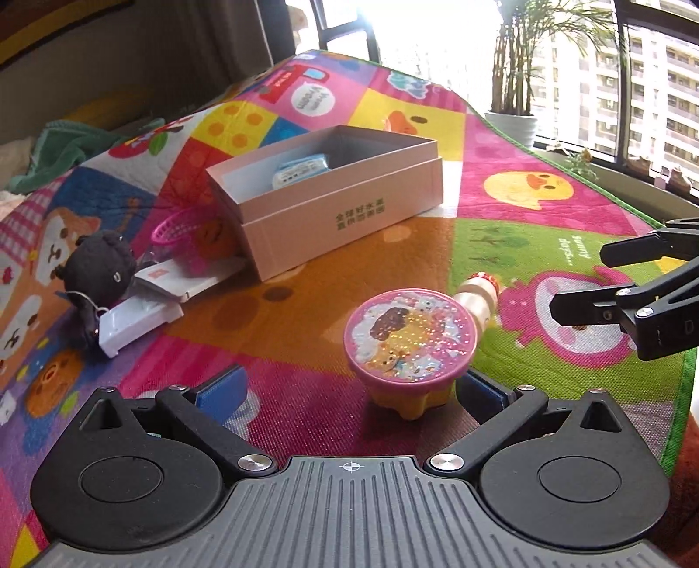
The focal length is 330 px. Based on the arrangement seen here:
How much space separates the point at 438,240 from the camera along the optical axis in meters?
0.274

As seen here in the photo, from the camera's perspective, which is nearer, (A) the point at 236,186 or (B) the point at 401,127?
(A) the point at 236,186

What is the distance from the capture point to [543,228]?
26.6 cm

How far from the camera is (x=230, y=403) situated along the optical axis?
0.393 feet

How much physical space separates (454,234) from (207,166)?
344 mm

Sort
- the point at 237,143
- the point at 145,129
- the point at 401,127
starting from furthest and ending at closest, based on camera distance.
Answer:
the point at 145,129 → the point at 401,127 → the point at 237,143

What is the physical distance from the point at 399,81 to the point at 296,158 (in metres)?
0.362

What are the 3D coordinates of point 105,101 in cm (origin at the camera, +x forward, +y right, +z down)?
(66.7, -75.5, -57.6)

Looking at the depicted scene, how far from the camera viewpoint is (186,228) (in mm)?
338

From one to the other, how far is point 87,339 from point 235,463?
0.252 m

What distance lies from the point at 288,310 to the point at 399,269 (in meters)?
0.088

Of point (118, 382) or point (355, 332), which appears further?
point (118, 382)

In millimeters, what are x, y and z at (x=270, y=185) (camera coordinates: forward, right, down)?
(407, -105, -136)

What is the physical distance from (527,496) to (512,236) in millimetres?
256

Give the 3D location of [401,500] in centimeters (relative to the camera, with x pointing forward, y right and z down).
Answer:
(5.0, 0.9, 3.8)

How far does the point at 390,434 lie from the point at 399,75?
70.5cm

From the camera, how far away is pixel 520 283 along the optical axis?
0.691 feet

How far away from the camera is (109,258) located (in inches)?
9.97

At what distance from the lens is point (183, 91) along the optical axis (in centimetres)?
80.6

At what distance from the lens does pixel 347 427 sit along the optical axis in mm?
147

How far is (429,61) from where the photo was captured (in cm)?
206.0

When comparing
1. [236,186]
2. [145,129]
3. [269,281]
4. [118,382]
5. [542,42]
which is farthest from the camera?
[542,42]

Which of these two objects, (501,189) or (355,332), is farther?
(501,189)
